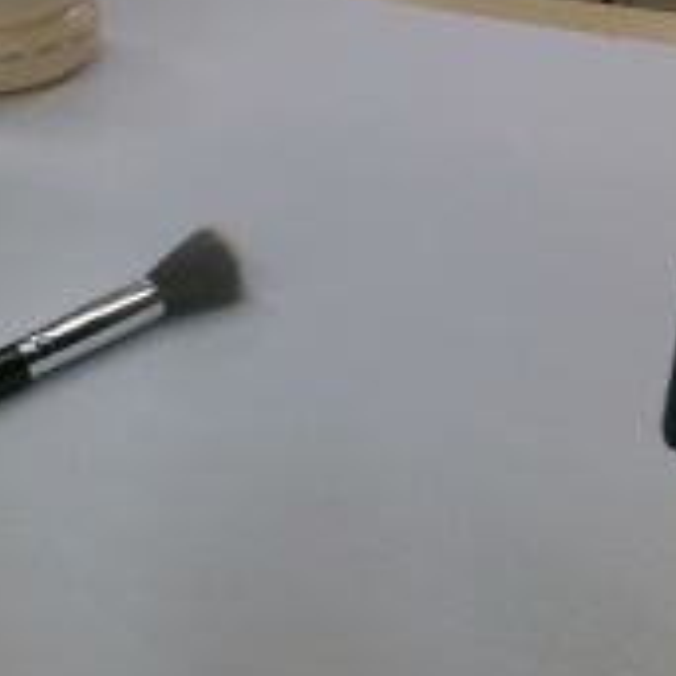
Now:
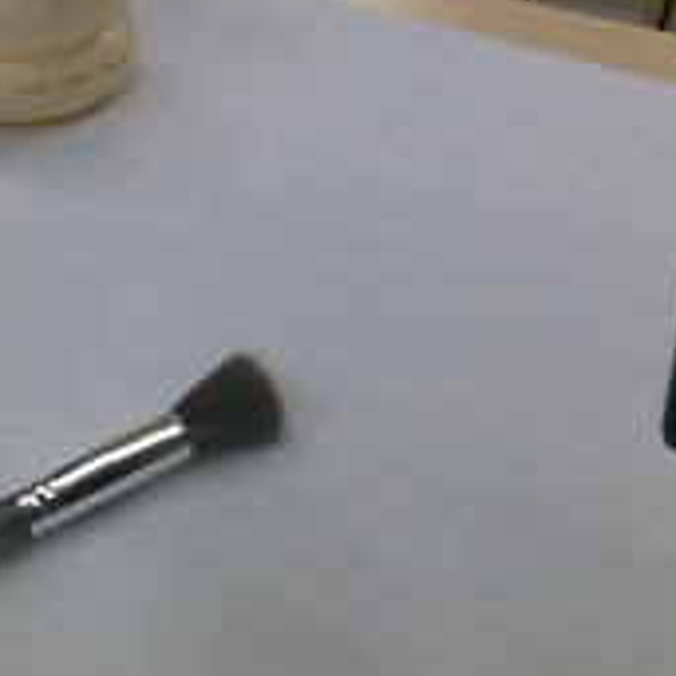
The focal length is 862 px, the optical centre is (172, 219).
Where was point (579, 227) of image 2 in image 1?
[493, 138]
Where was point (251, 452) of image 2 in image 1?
[214, 311]
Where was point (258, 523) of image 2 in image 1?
[224, 360]
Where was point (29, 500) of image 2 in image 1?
[28, 346]
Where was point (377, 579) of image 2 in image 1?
[325, 389]
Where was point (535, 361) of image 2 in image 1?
[457, 234]
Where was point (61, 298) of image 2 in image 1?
[44, 216]
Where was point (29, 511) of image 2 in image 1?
[28, 356]
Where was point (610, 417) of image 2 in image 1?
[520, 267]
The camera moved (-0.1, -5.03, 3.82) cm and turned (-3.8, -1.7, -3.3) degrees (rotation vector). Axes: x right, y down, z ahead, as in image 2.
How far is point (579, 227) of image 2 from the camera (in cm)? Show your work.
In image 1: (493, 138)
Lens distortion: small
With the camera's turn undone = (493, 138) rotated by (3.8, 1.7, 3.3) degrees = (531, 98)
Parallax in y = 98 - 227 = -129 px
Pixels from centre = 98 - 219 = -121 px
Depth = (focal length × move down - pixels from centre × move ahead) / parallax = (862 × (-5.03) - (-121) × 3.82) / (-129) = (-4335.86 - (-462.22)) / (-129) = -3873.64 / (-129) = 30.0 cm
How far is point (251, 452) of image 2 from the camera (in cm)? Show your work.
In image 1: (214, 311)
Lens distortion: small
With the camera's turn undone = (214, 311) rotated by (3.8, 1.7, 3.3) degrees = (236, 257)
Parallax in y = 257 - 452 = -195 px
Pixels from centre = 257 - 219 = 38 px
Depth = (focal length × move down - pixels from centre × move ahead) / parallax = (862 × (-5.03) - 38 × 3.82) / (-195) = (-4335.86 - 145.16) / (-195) = -4481.02 / (-195) = 23.0 cm
